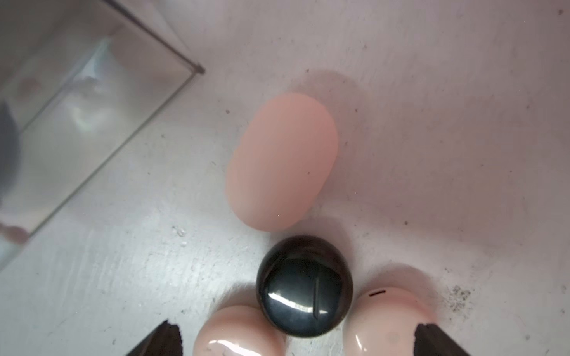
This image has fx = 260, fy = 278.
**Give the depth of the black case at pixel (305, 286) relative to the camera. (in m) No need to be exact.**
0.13 m.

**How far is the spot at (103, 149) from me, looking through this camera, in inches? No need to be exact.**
6 in.

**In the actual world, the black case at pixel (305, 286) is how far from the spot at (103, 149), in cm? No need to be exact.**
12 cm.

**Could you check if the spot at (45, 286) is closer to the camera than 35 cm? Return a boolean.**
True

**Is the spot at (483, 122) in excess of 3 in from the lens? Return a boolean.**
True

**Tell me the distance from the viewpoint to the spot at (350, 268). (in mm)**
139 mm.

